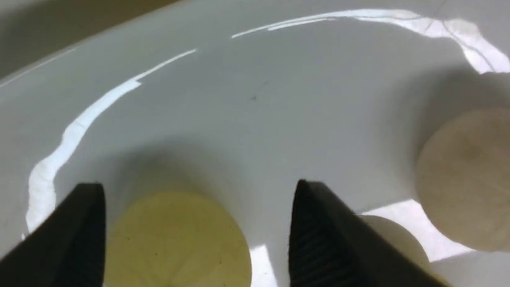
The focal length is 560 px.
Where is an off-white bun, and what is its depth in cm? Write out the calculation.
Pixel: (493, 159)
Edge pixels: (492, 108), (492, 251)
Apparent size = 251 − 108 = 143 px
Real size ≈ 4.8 cm
Distance from the camera = focal length × real size ÷ apparent size = 560 × 4.8 ÷ 143 = 18.8 cm
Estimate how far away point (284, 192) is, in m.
0.223
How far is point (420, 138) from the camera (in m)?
0.217
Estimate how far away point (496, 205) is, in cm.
18.2
